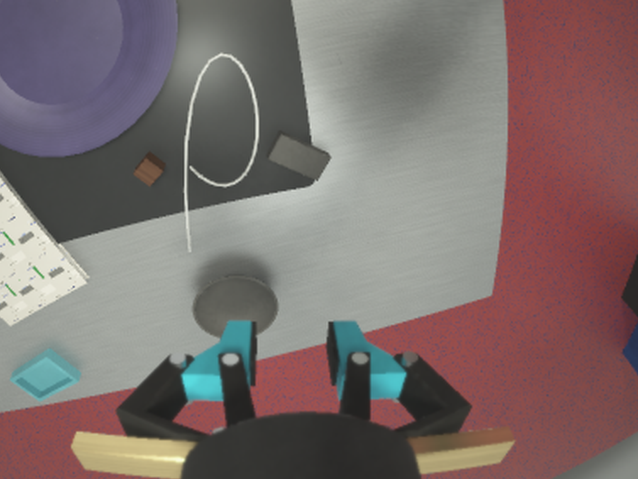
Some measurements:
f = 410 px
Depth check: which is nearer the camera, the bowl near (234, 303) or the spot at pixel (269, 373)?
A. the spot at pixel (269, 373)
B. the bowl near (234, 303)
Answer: B.
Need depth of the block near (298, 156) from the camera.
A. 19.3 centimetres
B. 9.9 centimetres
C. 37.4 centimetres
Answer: C.
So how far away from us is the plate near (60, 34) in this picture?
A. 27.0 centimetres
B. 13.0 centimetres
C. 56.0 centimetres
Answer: A.
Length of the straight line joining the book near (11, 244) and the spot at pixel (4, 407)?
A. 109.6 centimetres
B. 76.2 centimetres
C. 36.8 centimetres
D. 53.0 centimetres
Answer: C.
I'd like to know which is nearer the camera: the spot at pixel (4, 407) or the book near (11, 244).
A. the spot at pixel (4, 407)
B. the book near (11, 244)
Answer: B.
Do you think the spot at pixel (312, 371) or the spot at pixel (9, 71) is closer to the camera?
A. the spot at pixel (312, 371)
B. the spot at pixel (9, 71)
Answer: B.
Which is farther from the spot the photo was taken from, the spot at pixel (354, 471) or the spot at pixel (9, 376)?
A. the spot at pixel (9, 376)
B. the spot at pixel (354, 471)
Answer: A.
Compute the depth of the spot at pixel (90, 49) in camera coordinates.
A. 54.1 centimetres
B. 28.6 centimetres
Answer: B.
